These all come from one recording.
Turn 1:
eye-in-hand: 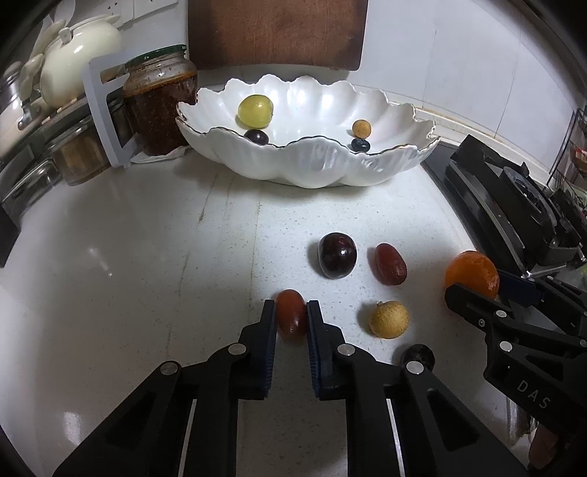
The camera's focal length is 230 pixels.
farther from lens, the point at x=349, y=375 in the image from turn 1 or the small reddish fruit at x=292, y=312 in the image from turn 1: The small reddish fruit at x=292, y=312 in the image from turn 1.
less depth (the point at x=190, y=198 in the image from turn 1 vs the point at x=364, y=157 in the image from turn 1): The point at x=364, y=157 in the image from turn 1.
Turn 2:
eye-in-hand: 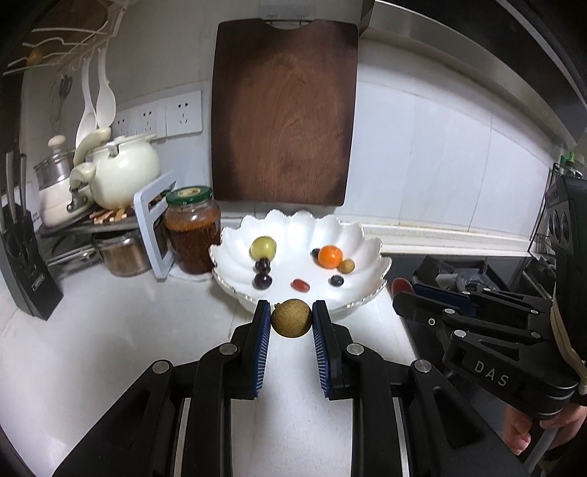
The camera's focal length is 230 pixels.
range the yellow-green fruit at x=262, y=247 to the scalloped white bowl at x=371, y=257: 19 cm.
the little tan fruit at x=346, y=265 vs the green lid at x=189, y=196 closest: The green lid.
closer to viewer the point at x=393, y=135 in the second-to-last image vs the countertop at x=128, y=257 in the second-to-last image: The countertop at x=128, y=257 in the second-to-last image.
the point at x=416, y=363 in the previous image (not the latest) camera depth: 6 cm.
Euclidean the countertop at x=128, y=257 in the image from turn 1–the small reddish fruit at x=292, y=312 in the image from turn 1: 14 cm.
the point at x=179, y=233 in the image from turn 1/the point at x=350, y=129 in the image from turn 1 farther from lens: The point at x=350, y=129 in the image from turn 1.
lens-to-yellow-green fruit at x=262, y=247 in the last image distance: 39 cm.
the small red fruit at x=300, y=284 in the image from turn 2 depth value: 35 cm.
